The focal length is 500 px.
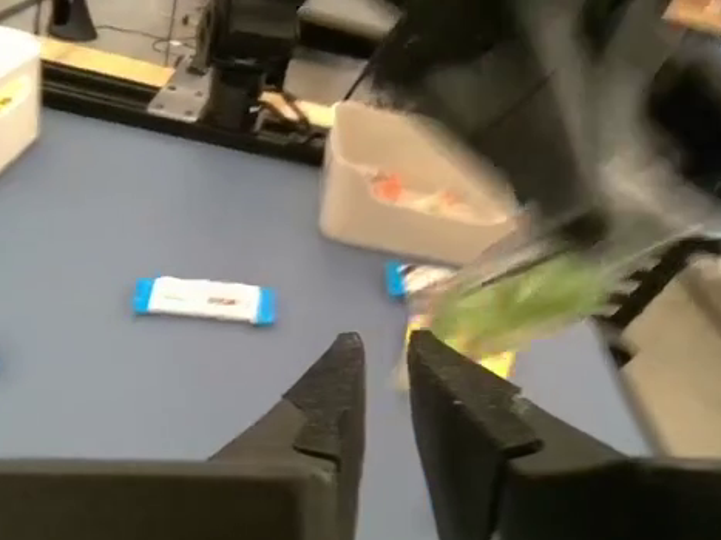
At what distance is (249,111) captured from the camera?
525mm

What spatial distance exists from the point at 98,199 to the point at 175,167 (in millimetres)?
87

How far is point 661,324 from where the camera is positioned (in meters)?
2.041

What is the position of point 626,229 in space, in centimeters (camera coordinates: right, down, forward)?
(5.7, -0.9, 11.0)

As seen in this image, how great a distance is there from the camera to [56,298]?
0.318 meters

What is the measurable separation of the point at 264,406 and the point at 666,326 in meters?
2.162

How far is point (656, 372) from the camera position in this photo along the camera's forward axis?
1.791 metres

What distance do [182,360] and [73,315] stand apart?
0.255 feet

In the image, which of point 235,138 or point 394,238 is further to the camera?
point 235,138

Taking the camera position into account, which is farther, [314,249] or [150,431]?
[314,249]

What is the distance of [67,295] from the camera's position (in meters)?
0.322

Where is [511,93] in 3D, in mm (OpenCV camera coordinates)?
(37, -43, 124)

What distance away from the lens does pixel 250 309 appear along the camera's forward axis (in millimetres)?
352

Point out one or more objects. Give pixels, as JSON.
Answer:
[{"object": "small green wrapped candy", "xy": [517, 303]}]

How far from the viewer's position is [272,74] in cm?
52.5

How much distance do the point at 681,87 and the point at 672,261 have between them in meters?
0.567

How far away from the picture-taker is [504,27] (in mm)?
129

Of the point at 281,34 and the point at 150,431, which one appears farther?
the point at 281,34
